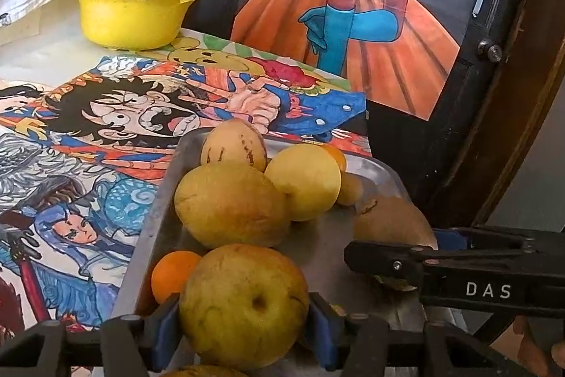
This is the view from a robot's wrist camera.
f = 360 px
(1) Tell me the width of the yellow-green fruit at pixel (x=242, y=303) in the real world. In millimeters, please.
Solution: 44 mm.
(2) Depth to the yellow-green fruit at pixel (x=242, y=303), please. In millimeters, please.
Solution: 114 mm.
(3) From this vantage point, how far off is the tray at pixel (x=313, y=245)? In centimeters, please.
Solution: 24.6 cm.
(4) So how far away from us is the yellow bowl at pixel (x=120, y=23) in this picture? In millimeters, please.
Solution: 467 mm.
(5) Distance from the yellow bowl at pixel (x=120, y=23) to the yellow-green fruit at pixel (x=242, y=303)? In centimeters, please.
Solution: 50.5 cm.
